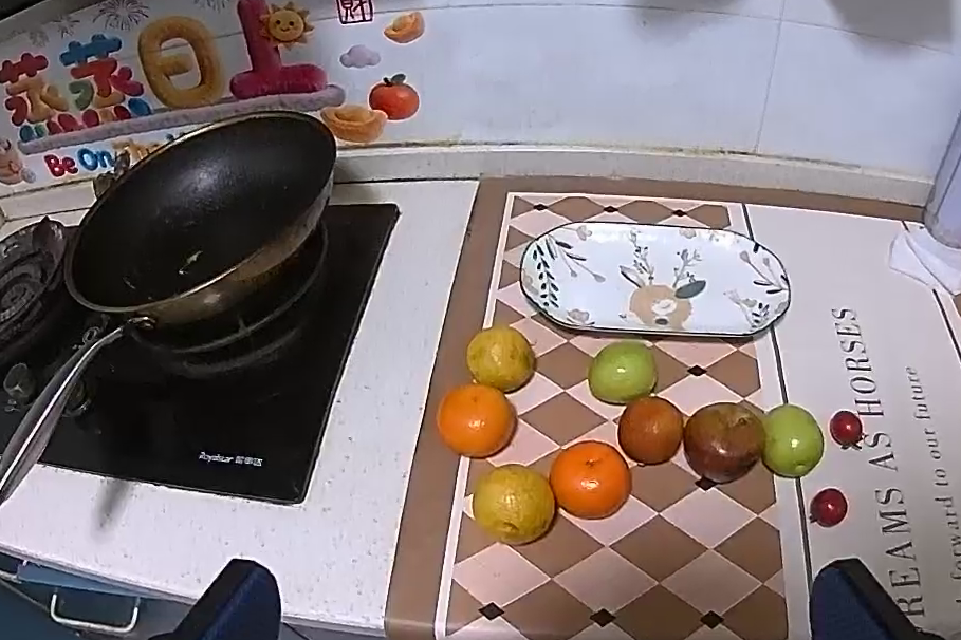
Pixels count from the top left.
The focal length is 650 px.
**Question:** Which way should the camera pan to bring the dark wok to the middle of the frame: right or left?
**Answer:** Left.

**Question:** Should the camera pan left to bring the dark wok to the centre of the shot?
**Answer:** Yes.

